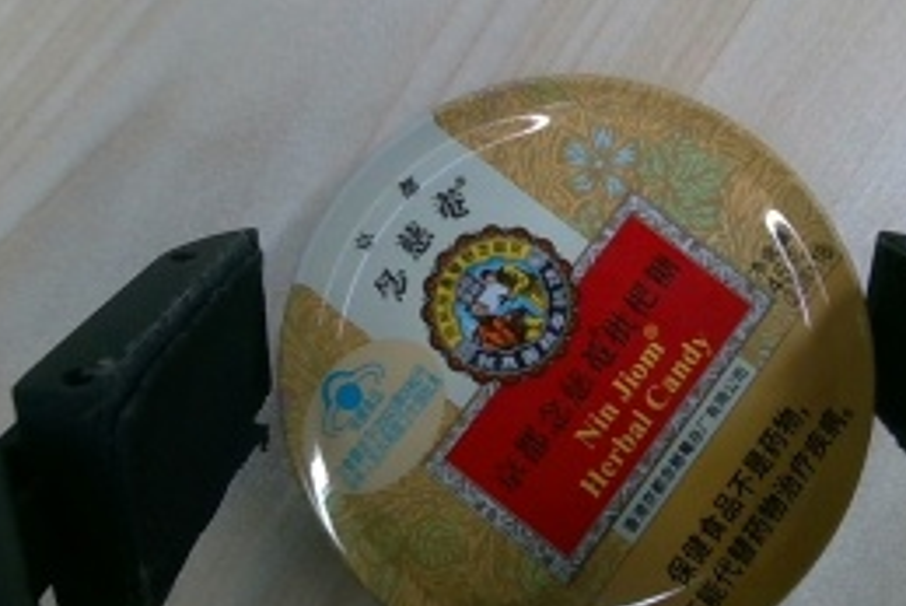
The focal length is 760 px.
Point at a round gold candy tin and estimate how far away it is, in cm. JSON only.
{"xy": [575, 348], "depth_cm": 8.9}
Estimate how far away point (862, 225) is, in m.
0.114
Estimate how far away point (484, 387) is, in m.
0.088
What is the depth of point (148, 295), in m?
0.076
